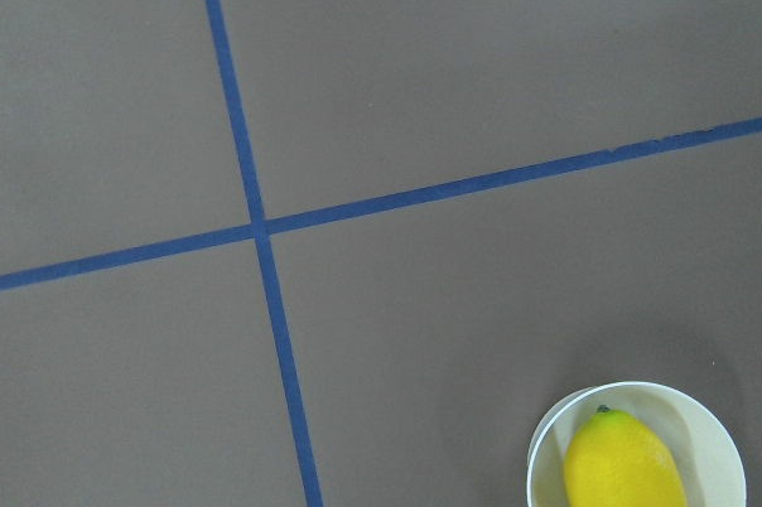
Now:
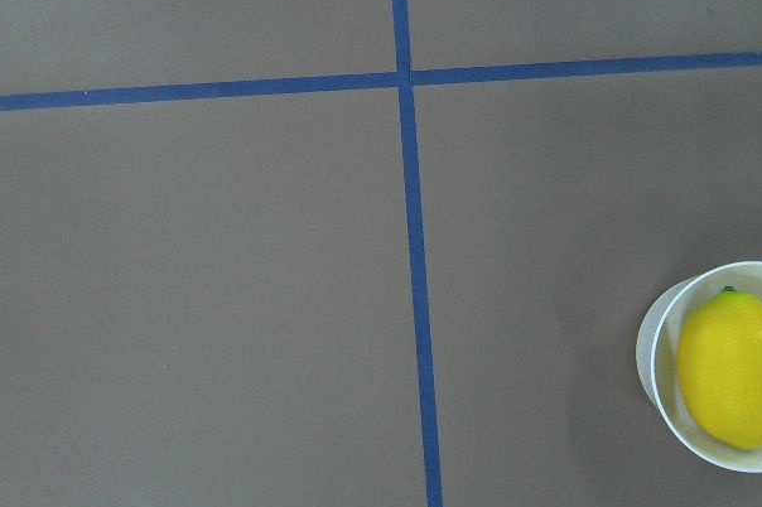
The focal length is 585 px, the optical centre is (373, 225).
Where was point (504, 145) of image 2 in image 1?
[367, 282]
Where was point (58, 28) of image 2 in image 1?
out of view
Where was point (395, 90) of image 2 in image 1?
[252, 241]
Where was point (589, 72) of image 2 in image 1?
[444, 196]
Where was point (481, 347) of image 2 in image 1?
[371, 492]
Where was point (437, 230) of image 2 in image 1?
[311, 377]
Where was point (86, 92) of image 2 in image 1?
out of view
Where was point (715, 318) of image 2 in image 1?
[591, 444]
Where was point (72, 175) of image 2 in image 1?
out of view
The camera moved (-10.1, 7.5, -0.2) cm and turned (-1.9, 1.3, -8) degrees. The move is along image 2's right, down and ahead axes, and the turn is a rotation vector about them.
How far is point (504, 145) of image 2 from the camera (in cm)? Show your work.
In image 1: (367, 282)
Lens distortion: small
Corrected for the turn = (367, 282) rotated by (1.9, -1.3, 8) degrees = (347, 260)
Parallax in x = 347 − 504 = -157 px
Pixels from centre = 347 − 373 = -26 px
Depth = (focal length × move right − pixels from centre × move ahead) / parallax = (585 × (-10.1) − (-26) × (-0.2)) / (-157) = (-5908.5 − 5.2) / (-157) = -5913.7 / (-157) = 37.7 cm
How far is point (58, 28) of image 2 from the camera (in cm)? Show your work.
In image 1: out of view, so can't triangulate
Depth ≈ 38.0 cm
